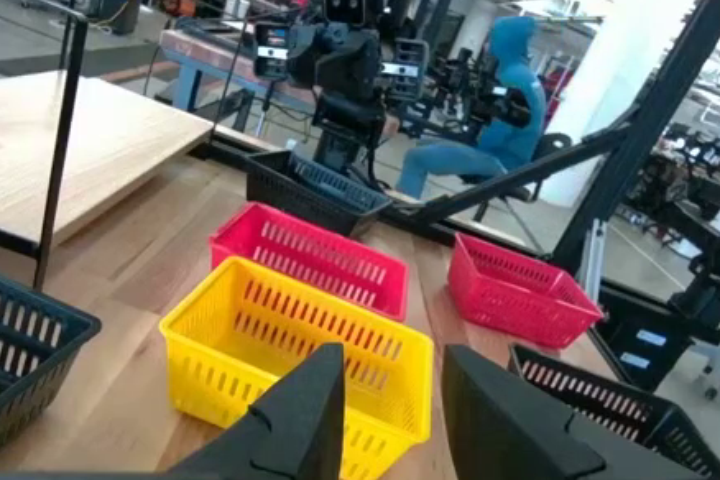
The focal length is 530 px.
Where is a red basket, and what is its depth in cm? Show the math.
Position in the image: (520, 296)
Opposite edges: (449, 271), (592, 322)
Apparent span = sqrt((592 - 449)^2 + (322 - 271)^2) = 152 px
True span ≈ 15.7 cm
Distance = focal length * true span / apparent span = 530 * 15.7 / 152 = 54.7 cm
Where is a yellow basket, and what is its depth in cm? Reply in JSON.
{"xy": [253, 321], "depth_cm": 38.2}
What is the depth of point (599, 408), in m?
0.425
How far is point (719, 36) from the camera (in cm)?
62.4
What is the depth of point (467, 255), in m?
0.567
